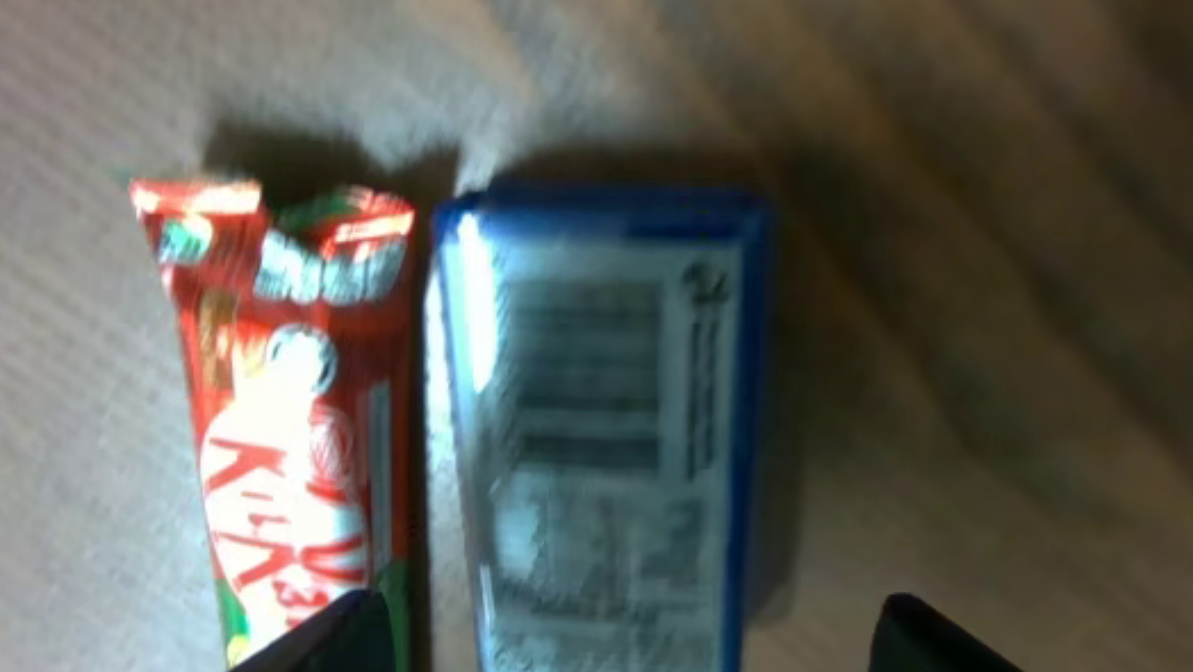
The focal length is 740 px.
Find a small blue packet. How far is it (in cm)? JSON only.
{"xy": [602, 276], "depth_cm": 8.4}
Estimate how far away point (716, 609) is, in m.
0.099
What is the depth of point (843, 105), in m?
0.095
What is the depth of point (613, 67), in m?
0.096
